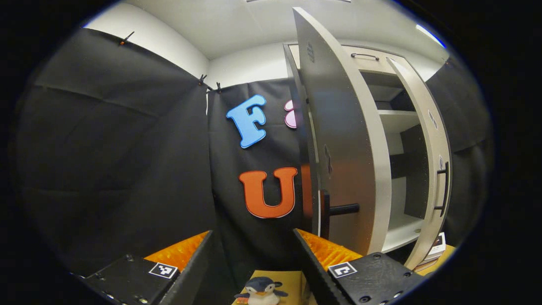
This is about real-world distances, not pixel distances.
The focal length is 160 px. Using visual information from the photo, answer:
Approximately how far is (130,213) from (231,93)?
99.6cm

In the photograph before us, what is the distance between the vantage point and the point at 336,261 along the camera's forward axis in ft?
0.248

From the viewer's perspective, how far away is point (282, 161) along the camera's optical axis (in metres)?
0.910

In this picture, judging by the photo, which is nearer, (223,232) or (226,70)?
(223,232)

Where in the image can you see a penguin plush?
(260,294)

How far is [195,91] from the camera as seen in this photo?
32.81 inches

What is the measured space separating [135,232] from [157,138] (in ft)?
1.514

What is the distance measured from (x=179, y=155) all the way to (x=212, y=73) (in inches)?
49.81

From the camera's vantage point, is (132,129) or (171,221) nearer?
(132,129)

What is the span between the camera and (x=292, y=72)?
39.9 centimetres

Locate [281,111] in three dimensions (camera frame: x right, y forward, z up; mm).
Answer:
(72, 958, 291)

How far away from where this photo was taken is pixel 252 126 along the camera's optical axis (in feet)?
3.149

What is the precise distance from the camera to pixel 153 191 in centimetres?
49.4

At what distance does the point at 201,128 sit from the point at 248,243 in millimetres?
849

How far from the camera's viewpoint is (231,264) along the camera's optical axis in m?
0.793

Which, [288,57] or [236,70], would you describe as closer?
[288,57]

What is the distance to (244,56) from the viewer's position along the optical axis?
1427 millimetres

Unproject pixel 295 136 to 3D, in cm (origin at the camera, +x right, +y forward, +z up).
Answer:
(14.4, 92.3, 10.7)
